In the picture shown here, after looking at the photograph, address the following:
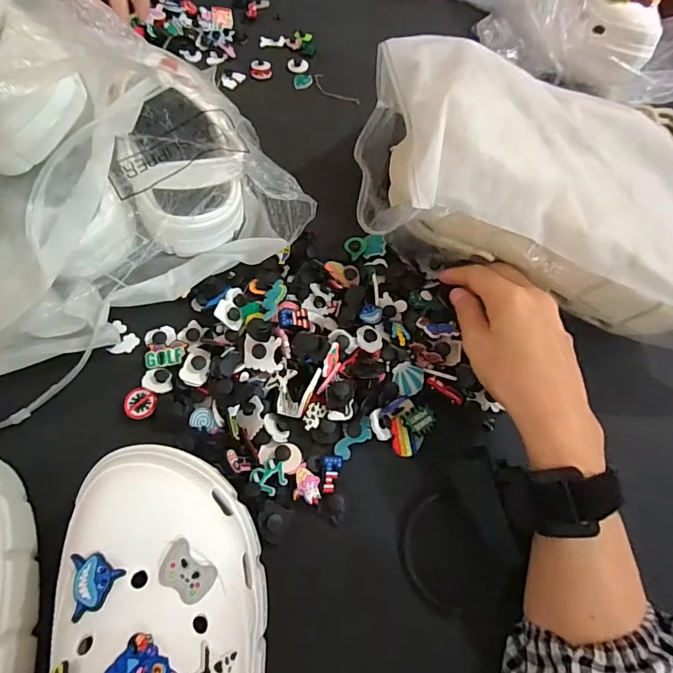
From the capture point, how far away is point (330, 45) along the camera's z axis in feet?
1.852

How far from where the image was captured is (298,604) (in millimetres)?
309

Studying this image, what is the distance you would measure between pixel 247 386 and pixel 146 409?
0.261 feet

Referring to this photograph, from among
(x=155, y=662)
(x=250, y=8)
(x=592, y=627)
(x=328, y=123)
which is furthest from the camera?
(x=250, y=8)

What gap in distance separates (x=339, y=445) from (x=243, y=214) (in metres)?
0.221

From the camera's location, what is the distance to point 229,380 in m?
0.337

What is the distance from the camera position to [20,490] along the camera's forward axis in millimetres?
279

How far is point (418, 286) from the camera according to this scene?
1.356 ft

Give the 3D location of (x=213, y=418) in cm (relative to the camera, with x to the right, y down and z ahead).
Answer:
(-9.5, 6.0, 33.4)

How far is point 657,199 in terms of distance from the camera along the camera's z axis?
35.1cm

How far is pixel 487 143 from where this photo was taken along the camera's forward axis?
0.292 meters

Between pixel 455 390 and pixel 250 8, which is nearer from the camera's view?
pixel 455 390

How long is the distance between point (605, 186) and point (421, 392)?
0.654 ft

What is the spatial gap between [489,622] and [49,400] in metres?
0.344

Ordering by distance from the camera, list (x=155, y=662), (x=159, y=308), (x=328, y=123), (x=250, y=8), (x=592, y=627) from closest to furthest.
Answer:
(x=155, y=662) → (x=592, y=627) → (x=159, y=308) → (x=328, y=123) → (x=250, y=8)

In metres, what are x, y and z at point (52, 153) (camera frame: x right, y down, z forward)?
(-0.205, -0.131, 0.286)

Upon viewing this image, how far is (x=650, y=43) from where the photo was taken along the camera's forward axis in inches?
20.77

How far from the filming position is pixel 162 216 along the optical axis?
1.093 ft

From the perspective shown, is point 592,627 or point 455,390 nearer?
point 592,627

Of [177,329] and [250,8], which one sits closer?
[177,329]

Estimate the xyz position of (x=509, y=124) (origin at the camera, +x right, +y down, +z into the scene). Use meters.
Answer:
(0.116, -0.147, 0.310)

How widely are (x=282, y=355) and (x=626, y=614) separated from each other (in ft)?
0.837

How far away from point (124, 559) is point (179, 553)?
0.027m
